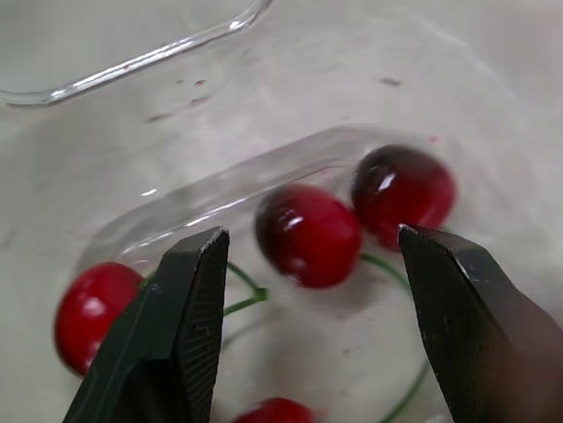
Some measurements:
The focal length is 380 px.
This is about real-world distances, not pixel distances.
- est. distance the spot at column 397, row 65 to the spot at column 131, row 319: 11.8 cm
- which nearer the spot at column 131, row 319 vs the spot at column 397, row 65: the spot at column 131, row 319
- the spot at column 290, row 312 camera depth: 12.2 cm
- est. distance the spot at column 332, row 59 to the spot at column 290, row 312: 8.8 cm
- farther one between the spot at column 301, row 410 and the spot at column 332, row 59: the spot at column 332, row 59
